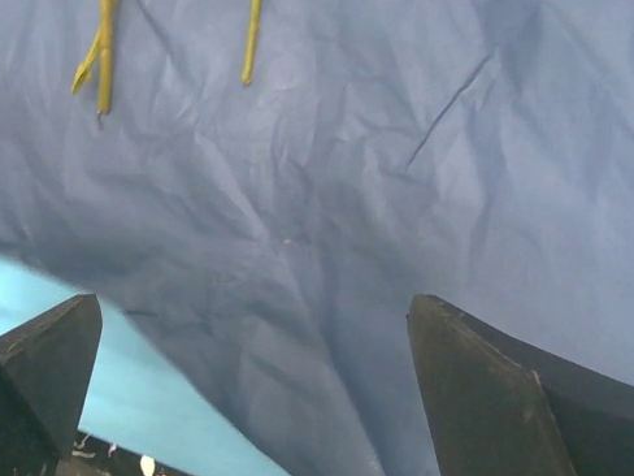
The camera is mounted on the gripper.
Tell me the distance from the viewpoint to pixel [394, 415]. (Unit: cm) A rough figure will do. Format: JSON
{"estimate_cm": 27}

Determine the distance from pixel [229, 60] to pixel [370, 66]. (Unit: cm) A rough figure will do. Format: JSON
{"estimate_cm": 7}

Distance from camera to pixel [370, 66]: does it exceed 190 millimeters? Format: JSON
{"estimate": true}

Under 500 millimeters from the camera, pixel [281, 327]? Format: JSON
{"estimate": true}

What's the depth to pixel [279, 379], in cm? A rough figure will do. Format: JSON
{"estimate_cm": 28}

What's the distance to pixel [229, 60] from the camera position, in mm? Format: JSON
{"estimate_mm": 266}

